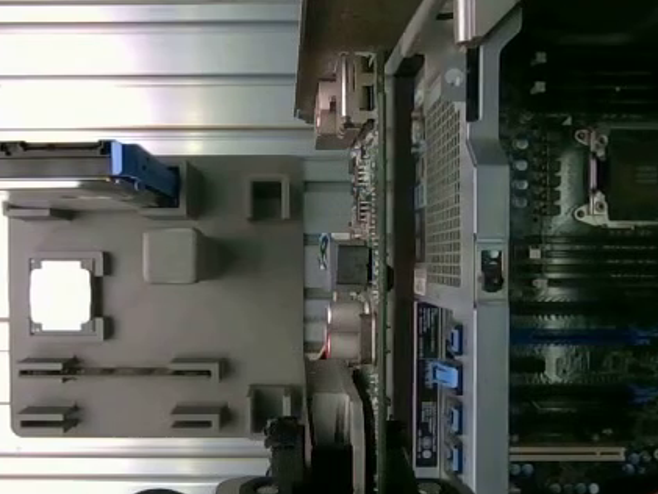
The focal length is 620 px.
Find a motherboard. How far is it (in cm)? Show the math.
Pixel: (655, 264)
Edges: (652, 47), (652, 476)
Span in the image = 476 - 47 = 429 px
Real span ≈ 30.9 cm
Depth = focal length · real span / span in the image = 620 · 30.9 / 429 = 44.7 cm
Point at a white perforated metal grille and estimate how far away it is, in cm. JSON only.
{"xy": [439, 118], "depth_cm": 36.3}
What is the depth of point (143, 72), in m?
0.461
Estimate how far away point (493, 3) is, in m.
0.292
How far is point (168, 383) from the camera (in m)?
0.454
